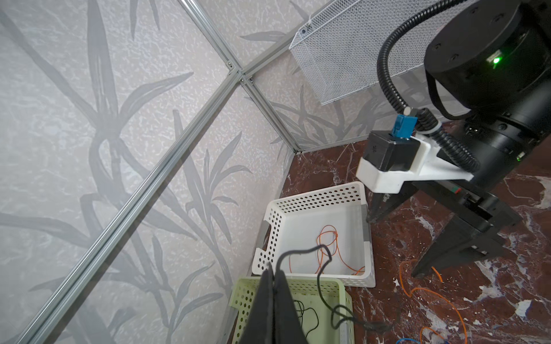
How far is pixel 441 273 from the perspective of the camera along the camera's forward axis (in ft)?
1.153

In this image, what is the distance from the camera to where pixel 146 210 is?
0.460m

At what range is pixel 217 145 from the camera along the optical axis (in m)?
0.626

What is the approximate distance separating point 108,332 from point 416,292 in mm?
604

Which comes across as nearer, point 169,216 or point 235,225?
point 169,216

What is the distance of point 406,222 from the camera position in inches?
17.08

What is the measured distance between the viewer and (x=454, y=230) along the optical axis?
16.9 centimetres

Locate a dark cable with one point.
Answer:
[319, 283]

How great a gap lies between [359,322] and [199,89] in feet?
2.264

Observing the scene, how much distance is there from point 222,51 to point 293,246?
25.08 inches

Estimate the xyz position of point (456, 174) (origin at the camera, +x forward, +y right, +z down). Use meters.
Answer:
(0.171, 0.162, 0.003)

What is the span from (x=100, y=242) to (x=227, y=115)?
462 mm

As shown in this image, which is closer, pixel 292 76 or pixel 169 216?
pixel 169 216

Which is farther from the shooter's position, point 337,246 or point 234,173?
point 234,173

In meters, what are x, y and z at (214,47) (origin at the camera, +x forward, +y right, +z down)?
(0.648, -0.201, -0.389)

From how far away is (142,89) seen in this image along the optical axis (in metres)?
0.482

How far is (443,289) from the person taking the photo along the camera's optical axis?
0.338m

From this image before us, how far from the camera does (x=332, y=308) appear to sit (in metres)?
0.413
